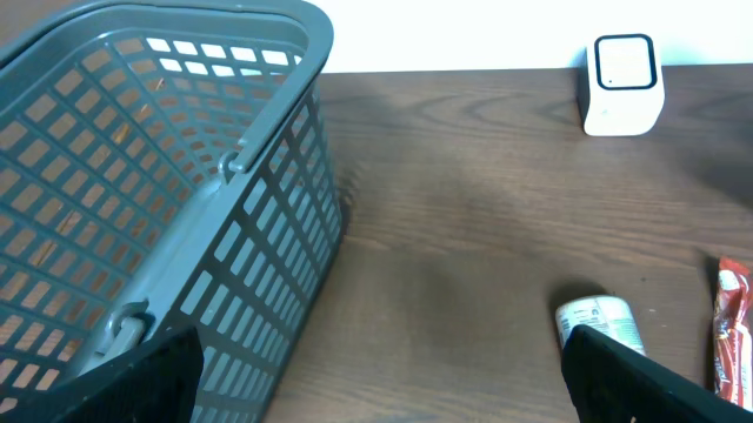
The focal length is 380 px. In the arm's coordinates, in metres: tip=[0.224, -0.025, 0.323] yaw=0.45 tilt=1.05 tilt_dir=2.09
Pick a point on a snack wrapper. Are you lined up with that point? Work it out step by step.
Snack wrapper: pixel (733, 353)
Going straight down, the gripper lands: below the image
Error right in the image ≈ 0.301 m
Error up in the image ≈ 0.065 m
Image right, in the arm's axes = (cos(yaw), sin(yaw)) = (cos(0.45), sin(0.45)) = (0.900, 0.435)
Image up, in the arm's axes = (-sin(yaw), cos(yaw)) = (-0.435, 0.900)
Move = error right × image right + error up × image up = 0.301 × (0.900, 0.435) + 0.065 × (-0.435, 0.900) = (0.243, 0.189) m
Target = tip + move = (0.224, -0.025) + (0.243, 0.189) = (0.467, 0.164) m
Length of the move = √(0.243² + 0.189²) = 0.308 m
Lined up (within 0.02 m)? 0.308 ≥ 0.02, so no
